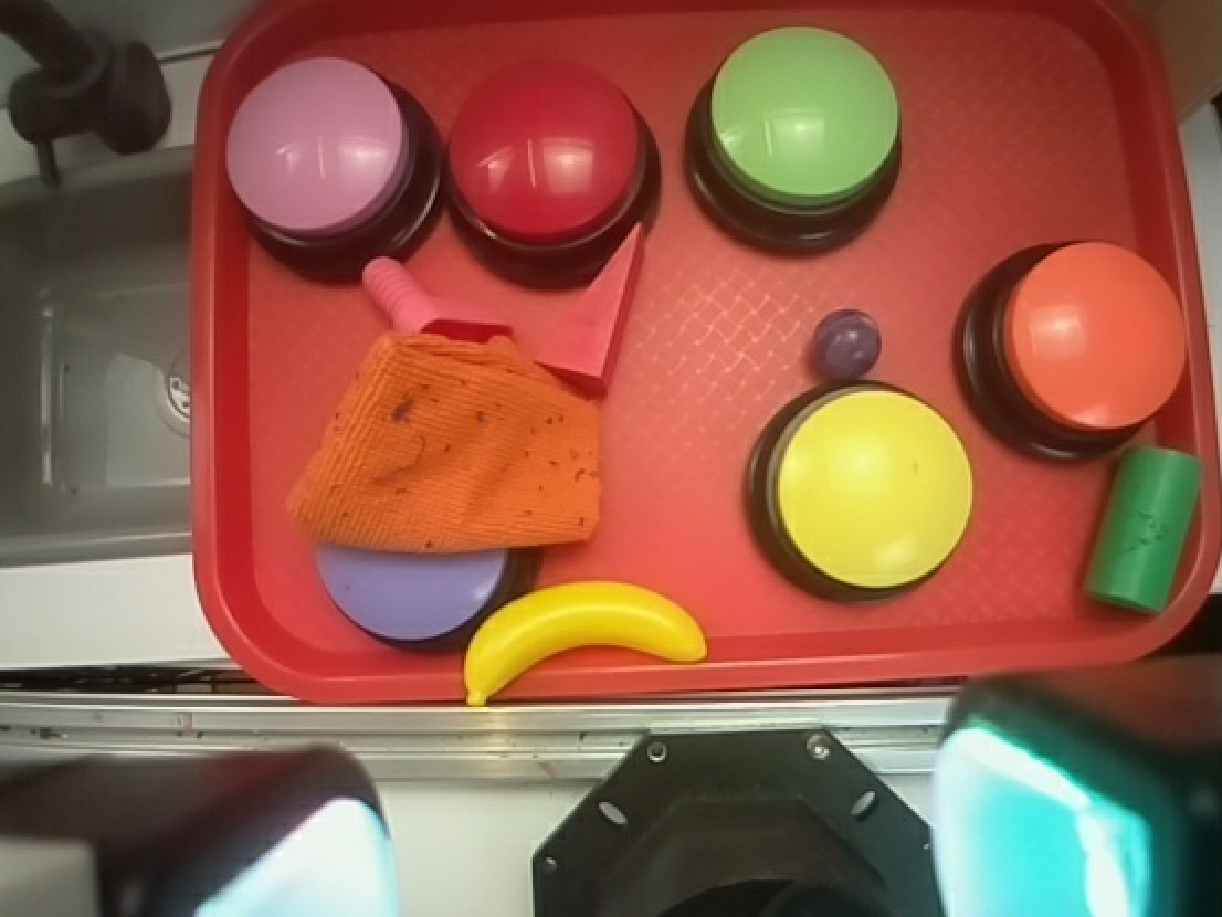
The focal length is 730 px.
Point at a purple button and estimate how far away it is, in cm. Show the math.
Location: (409, 591)
Endpoints: (331, 594), (497, 598)
Apparent span = sqrt((497 - 331)^2 + (598 - 594)^2) = 166 px
True span ≈ 5.9 cm
Depth = focal length * true span / apparent span = 730 * 5.9 / 166 = 25.9 cm
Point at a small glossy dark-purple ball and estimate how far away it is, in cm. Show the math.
Location: (845, 343)
Endpoints: (809, 345), (880, 345)
Apparent span = 880 - 809 = 71 px
True span ≈ 2.6 cm
Depth = focal length * true span / apparent span = 730 * 2.6 / 71 = 26.7 cm
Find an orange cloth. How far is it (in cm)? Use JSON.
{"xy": [454, 445], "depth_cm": 22.5}
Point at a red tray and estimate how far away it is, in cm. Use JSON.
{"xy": [666, 500], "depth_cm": 29.0}
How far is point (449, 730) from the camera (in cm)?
28.4
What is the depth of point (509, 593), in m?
0.276
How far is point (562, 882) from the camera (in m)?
0.268
